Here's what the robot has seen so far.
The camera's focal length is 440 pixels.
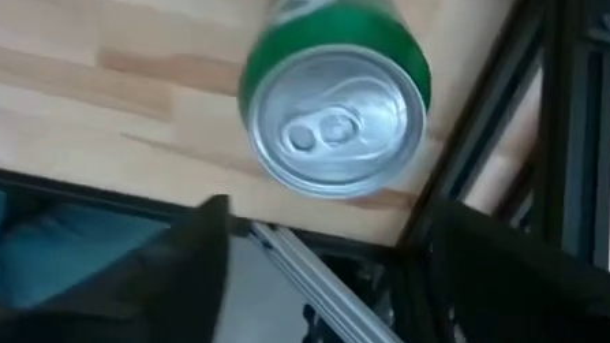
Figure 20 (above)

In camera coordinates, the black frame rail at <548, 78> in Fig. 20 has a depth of 188mm.
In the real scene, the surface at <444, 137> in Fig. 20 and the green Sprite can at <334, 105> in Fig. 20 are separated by 166mm, point to point.
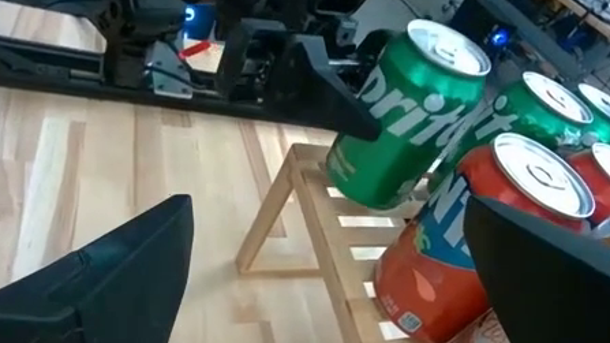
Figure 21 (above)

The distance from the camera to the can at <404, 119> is 260mm.
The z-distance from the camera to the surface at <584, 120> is 295mm.
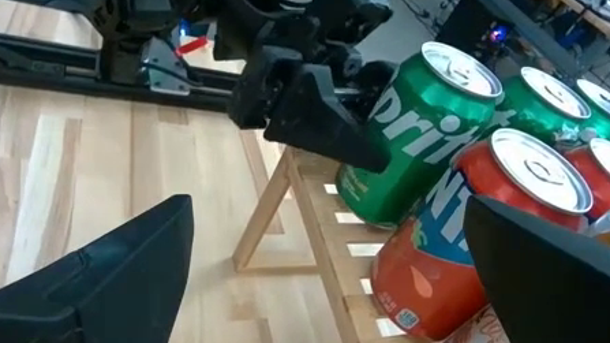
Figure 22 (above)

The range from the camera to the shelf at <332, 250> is 294mm.
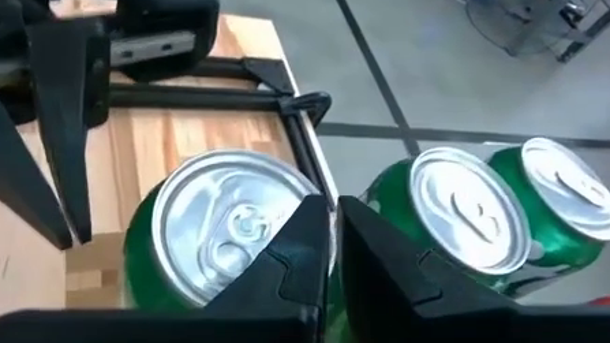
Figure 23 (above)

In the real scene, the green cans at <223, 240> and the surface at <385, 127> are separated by 1892mm, point to point.
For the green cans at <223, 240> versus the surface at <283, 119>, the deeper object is the surface at <283, 119>.
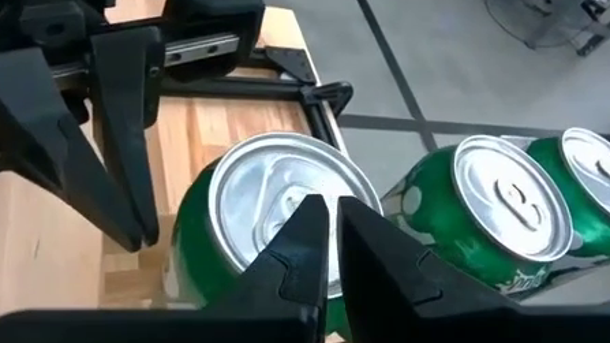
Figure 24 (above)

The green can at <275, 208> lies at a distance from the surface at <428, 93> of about 2134mm.
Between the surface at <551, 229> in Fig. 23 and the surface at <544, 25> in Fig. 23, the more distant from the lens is the surface at <544, 25> in Fig. 23.
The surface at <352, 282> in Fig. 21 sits 285mm from the camera.
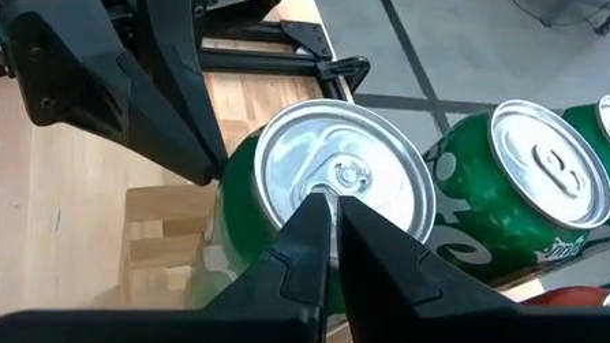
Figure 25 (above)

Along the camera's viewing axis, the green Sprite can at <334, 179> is 122mm out.
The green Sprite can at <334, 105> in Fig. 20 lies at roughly 130mm from the camera.
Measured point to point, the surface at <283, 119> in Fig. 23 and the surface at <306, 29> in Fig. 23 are 1722mm apart.
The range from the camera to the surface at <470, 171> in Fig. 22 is 214mm.
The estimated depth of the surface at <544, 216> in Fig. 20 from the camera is 176mm.
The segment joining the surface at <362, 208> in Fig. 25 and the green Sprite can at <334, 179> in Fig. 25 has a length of 26mm.
